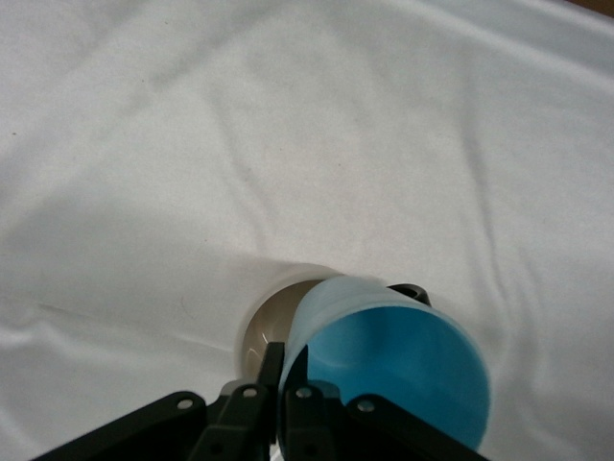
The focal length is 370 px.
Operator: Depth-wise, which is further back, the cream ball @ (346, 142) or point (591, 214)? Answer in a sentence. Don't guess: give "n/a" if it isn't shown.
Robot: n/a
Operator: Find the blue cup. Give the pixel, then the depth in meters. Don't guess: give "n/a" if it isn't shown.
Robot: (389, 370), 0.189 meters
